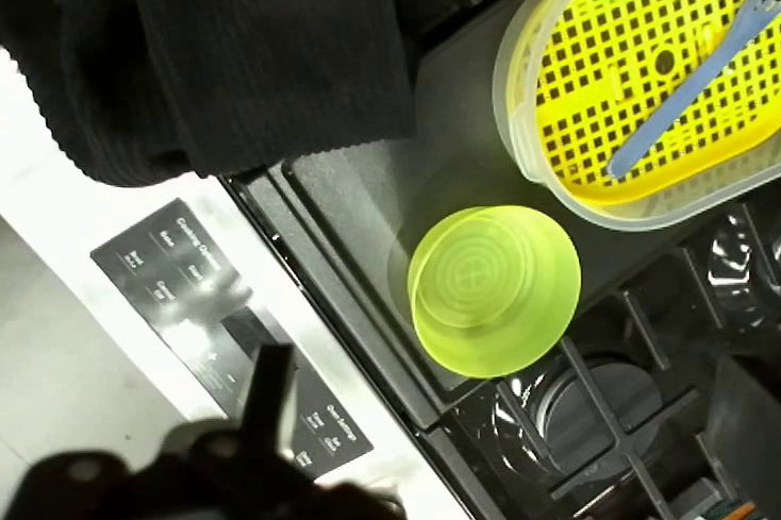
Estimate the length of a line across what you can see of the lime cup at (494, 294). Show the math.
True size: about 11.9 cm
Edge pixels: (494, 206), (494, 378)
Size in pixels = 378 - 206 = 172 px
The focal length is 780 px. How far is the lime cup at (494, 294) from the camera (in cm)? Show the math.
Distance = focal length * true size / size in pixels = 780 * 11.9 / 172 = 54.0 cm
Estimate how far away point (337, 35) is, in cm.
38.9
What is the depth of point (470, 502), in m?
0.655
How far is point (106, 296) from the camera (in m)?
0.529
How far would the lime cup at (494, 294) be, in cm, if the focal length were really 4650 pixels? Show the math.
Distance = focal length * true size / size in pixels = 4650 * 11.9 / 172 = 321.7 cm
